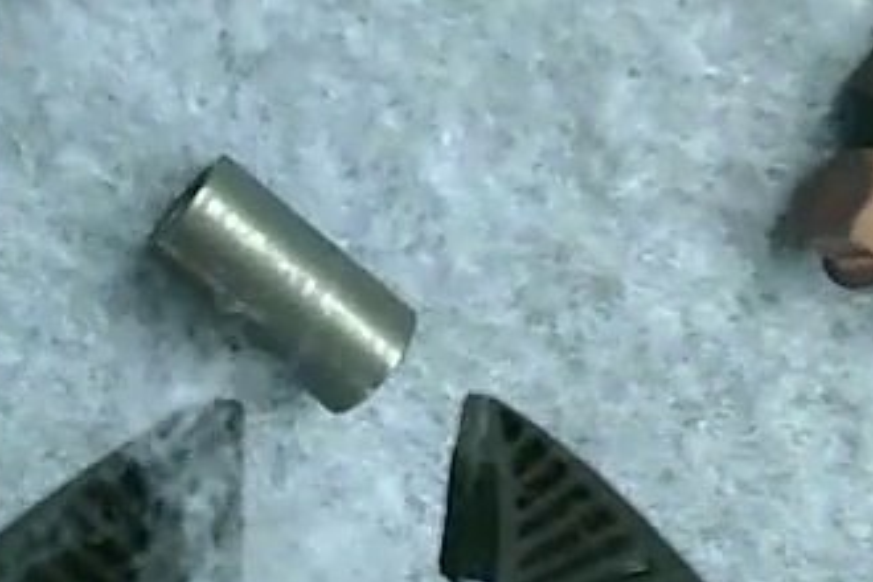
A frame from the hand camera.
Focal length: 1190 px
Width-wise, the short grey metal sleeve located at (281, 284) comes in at 0.6 in.
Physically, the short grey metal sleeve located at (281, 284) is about 1.4 in in length.
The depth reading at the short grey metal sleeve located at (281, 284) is 5.8 in.
